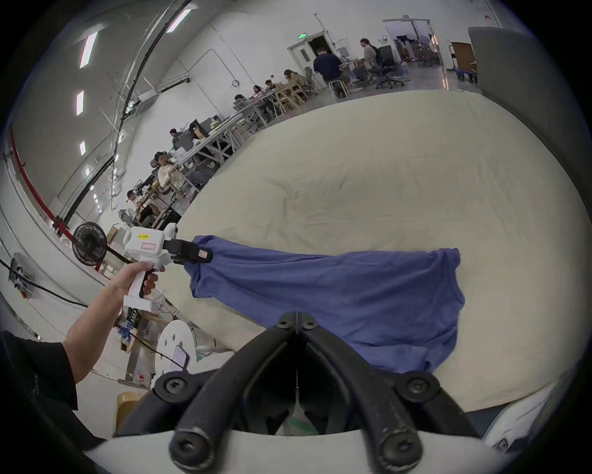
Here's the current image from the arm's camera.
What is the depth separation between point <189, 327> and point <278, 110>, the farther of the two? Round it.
About 3.7 metres.
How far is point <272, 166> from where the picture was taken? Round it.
About 0.7 metres.
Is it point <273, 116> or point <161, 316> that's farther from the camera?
Point <273, 116>.
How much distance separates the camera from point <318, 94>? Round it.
About 4.3 metres.
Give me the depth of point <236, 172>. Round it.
About 0.9 metres.
